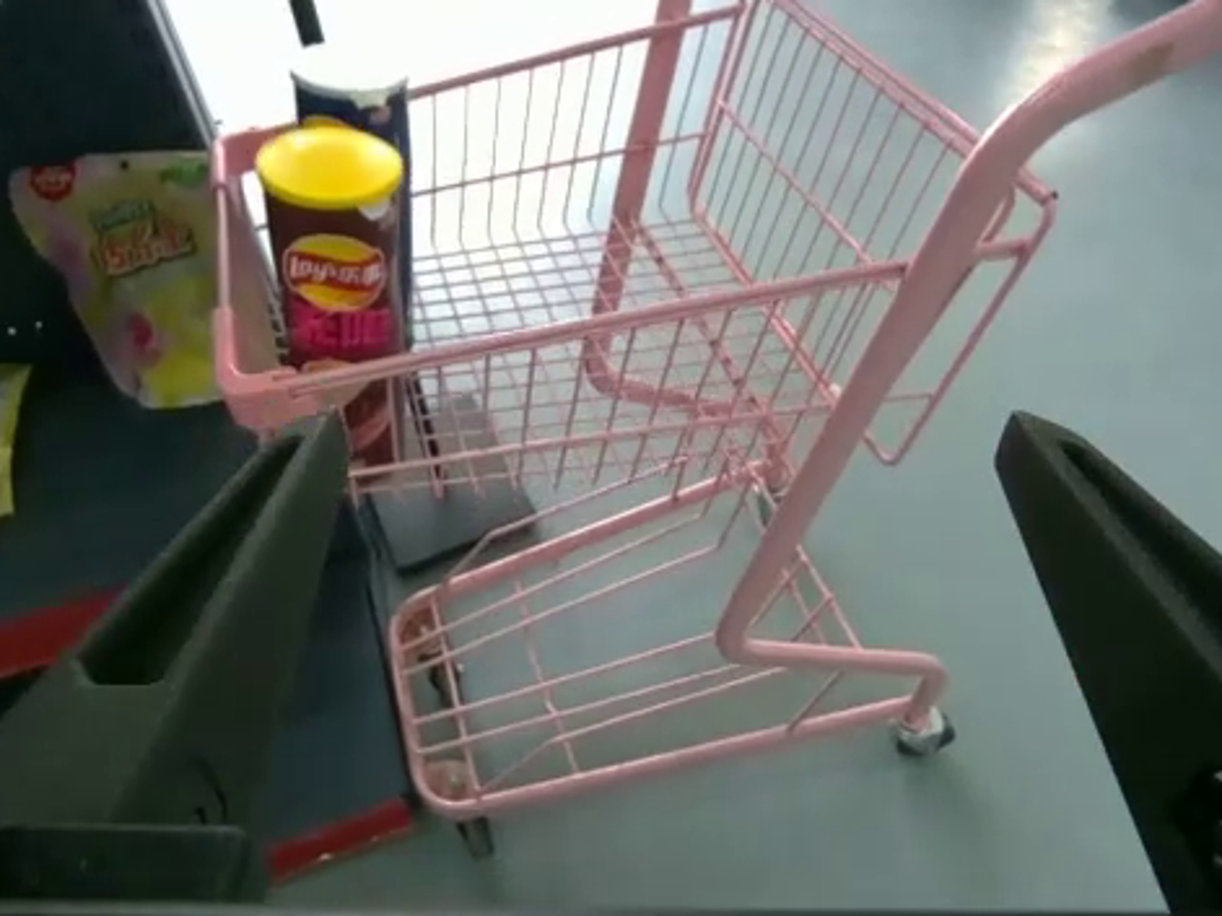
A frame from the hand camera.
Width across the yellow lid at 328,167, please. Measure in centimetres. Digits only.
6.7

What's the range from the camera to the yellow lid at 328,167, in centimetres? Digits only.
40.4

